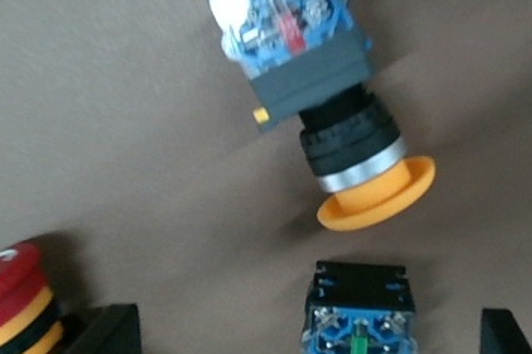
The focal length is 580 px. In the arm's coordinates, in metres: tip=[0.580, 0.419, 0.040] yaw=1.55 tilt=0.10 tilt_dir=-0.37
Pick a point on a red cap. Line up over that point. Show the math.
Red cap: at (6, 281)
Where the gripper would land: (323, 272)
Gap right in the image ≈ -0.098 m
Gap up in the image ≈ 0.005 m
Image right, in the arm's axes = (cos(yaw), sin(yaw)) = (cos(1.55), sin(1.55)) = (0.021, 1.000)
Image up, in the arm's axes = (-sin(yaw), cos(yaw)) = (-1.000, 0.021)
Move = gap right × image right + gap up × image up = -0.098 × (0.021, 1.000) + 0.005 × (-1.000, 0.021) = (-0.007, -0.098) m
Goal = tip + move = (0.580, 0.419) + (-0.007, -0.098) = (0.573, 0.321) m
Distance to move = √((-0.007)² + (-0.098)²) = 0.098 m
Lined up to begin with (within 0.02 m)? 0.098 ≥ 0.02, so no
